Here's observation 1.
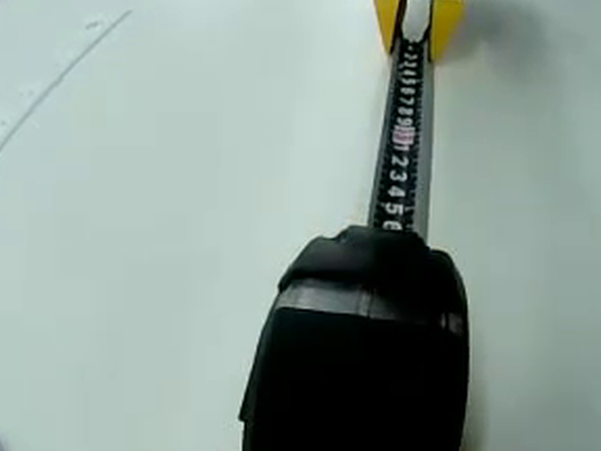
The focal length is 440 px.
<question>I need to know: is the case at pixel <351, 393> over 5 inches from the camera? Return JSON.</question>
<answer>{"estimate": false}</answer>
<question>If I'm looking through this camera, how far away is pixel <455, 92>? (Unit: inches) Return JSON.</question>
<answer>{"estimate_in": 10.3}</answer>
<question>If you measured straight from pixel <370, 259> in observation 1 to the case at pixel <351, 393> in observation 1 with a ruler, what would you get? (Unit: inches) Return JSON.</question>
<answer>{"estimate_in": 1.1}</answer>
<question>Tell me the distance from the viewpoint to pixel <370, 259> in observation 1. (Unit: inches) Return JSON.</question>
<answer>{"estimate_in": 3.5}</answer>
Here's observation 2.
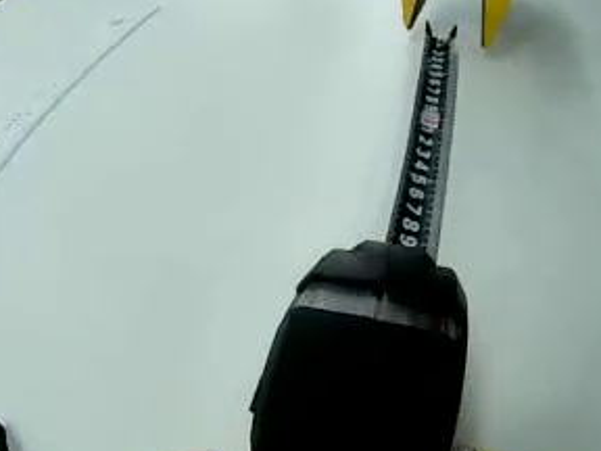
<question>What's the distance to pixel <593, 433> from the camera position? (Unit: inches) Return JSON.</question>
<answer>{"estimate_in": 5.2}</answer>
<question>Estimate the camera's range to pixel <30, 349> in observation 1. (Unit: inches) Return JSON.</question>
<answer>{"estimate_in": 7.2}</answer>
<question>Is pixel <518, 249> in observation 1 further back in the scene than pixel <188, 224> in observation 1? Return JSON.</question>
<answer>{"estimate": false}</answer>
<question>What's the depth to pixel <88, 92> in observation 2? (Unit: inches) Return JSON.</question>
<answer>{"estimate_in": 13.2}</answer>
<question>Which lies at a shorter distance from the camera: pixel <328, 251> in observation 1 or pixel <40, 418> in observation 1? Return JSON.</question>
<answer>{"estimate": "pixel <328, 251> in observation 1"}</answer>
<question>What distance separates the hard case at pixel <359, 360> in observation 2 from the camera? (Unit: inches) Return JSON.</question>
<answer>{"estimate_in": 3.1}</answer>
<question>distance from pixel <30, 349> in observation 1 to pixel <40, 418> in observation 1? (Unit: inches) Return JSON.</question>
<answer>{"estimate_in": 1.4}</answer>
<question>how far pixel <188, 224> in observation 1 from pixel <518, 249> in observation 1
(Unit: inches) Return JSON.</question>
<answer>{"estimate_in": 6.2}</answer>
